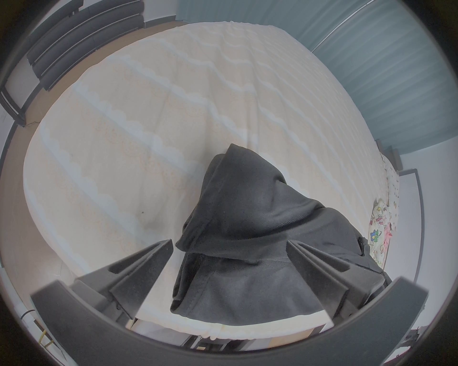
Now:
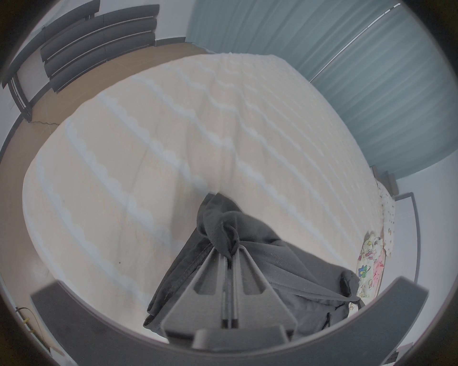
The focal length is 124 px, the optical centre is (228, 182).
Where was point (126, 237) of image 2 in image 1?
[151, 179]
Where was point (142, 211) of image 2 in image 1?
[170, 149]
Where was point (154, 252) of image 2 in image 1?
[186, 193]
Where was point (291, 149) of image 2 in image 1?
[304, 104]
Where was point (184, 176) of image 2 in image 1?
[211, 115]
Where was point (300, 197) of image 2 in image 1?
[319, 148]
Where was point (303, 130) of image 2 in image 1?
[312, 90]
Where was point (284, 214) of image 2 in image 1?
[307, 160]
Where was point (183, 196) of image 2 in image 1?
[213, 132]
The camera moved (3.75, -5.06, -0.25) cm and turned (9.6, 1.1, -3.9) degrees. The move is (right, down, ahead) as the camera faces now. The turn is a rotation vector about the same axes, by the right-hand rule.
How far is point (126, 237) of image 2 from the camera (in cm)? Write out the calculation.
Same point in image 1: (151, 179)
Lens distortion: too large to triangulate
Depth by eye ≈ 10.4 cm
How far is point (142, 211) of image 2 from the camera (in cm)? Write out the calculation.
Same point in image 1: (170, 149)
Lens distortion: too large to triangulate
Depth by eye ≈ 12.0 cm
